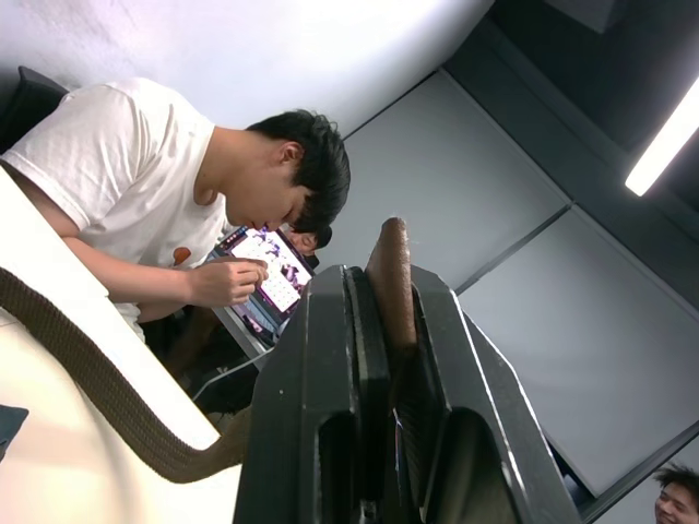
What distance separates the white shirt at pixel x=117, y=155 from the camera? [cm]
62.4

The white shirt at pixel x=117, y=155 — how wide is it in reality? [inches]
13.8

